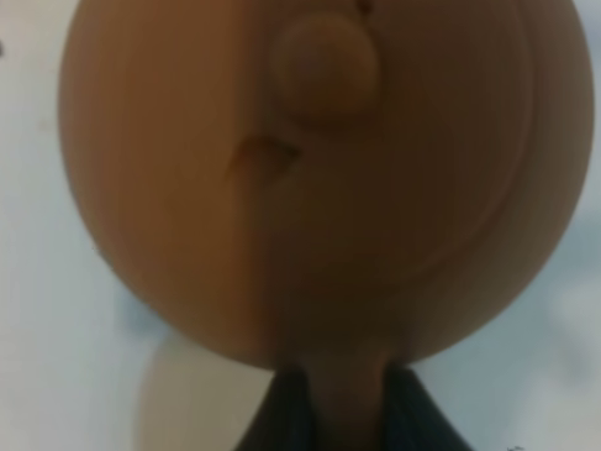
Depth check: is the point at 394,450 in front of the point at 16,77 from the camera's point of view? yes
The point at 189,438 further away than the point at 568,382? no
distance camera the point at 388,435
Use cm. Number only. 9.9
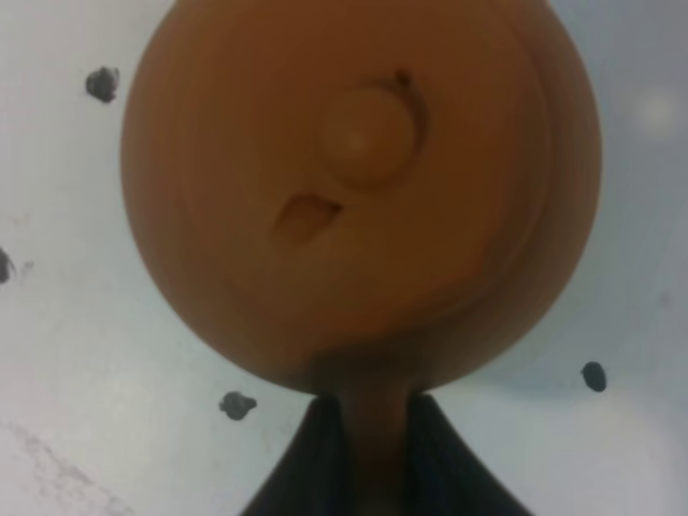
Depth check: is the point at 130,237 in front of the point at 460,481 from the camera's point of view? no
distance camera the point at 543,412
Use cm. Number only. 19.9
